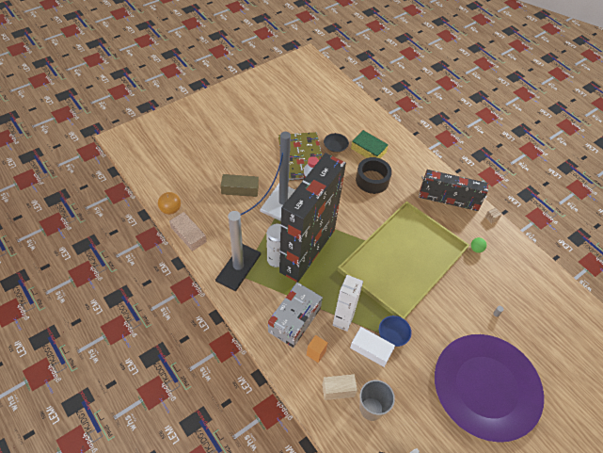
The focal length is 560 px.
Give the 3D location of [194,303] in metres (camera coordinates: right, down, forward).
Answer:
(-0.424, 0.305, 2.239)

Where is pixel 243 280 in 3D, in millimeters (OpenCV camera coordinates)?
(-153, 140, 1481)

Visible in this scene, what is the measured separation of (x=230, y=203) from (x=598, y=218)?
1.839 metres

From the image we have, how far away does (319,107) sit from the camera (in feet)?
6.153

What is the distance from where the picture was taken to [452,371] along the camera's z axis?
1364 mm

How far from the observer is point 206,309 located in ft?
7.309

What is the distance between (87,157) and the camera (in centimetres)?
264.3

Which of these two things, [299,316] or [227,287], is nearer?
[299,316]

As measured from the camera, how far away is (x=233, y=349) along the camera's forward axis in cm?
213.7

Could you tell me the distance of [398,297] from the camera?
4.844 ft

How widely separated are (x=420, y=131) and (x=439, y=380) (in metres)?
1.747

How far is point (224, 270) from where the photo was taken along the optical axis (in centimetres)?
148.3

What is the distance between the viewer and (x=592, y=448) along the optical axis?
1282 mm

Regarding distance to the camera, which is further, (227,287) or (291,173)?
(291,173)

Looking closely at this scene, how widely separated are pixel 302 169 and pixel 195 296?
0.832 m

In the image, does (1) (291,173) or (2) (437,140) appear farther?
(2) (437,140)

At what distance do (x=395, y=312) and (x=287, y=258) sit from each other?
1.007 feet
